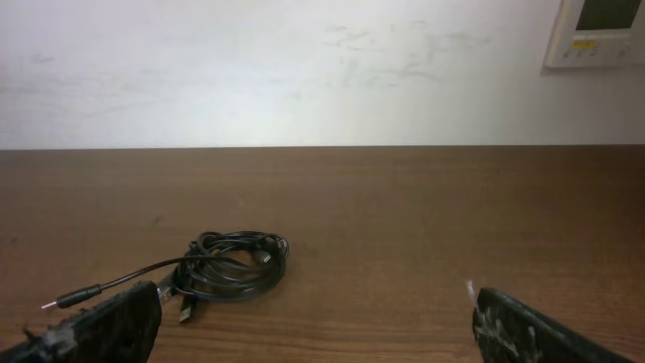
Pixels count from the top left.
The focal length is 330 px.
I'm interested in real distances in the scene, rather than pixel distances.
Please give distance of the spot at pixel (500, 269) from the spot at pixel (595, 71). Tell me briefly. It's about 44.3 cm.
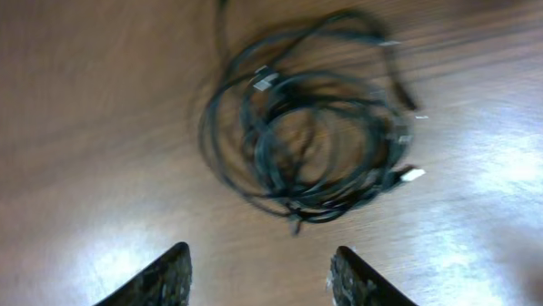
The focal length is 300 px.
Please give distance of the spot at pixel (206, 230) from the spot at pixel (531, 186). Tell me briefly. It's about 28.1 cm.
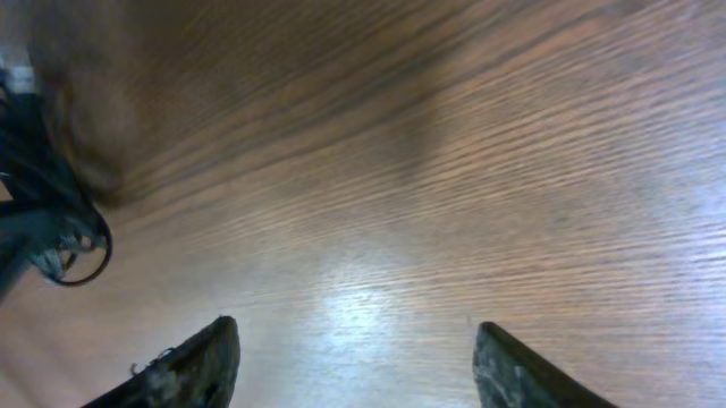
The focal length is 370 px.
Please give distance of the spot at pixel (295, 387) from the spot at pixel (464, 314). Tell me briefly. It's about 15.2 cm.
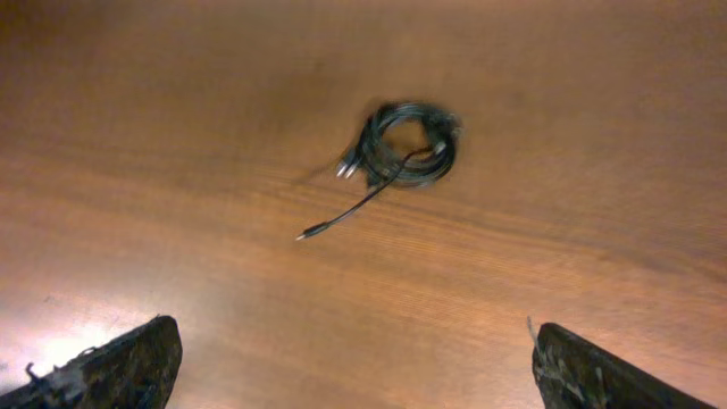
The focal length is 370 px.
Please give distance of the spot at pixel (523, 78) from the spot at pixel (126, 27). Tell me briefly. It's about 58.1 cm.
